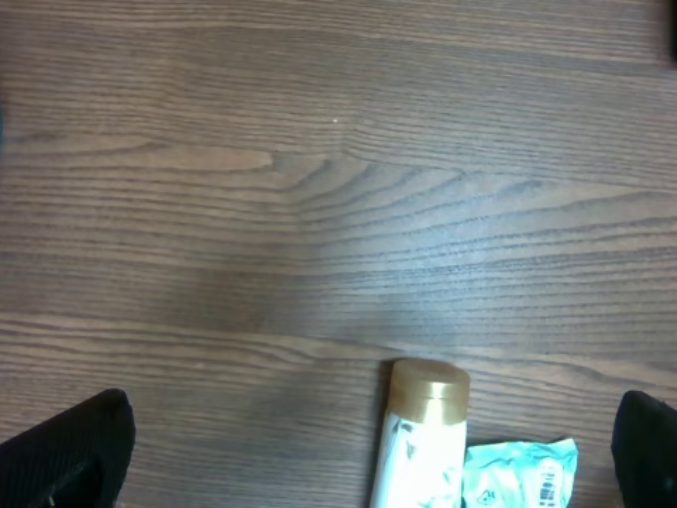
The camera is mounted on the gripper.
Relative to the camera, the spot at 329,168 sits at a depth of 31.3cm.
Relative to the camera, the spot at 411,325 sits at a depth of 30.5cm.
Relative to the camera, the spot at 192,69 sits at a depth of 32.0cm.
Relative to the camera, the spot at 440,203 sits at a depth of 30.9cm.
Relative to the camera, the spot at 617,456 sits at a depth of 8.5cm.
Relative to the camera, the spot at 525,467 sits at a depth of 28.0cm.
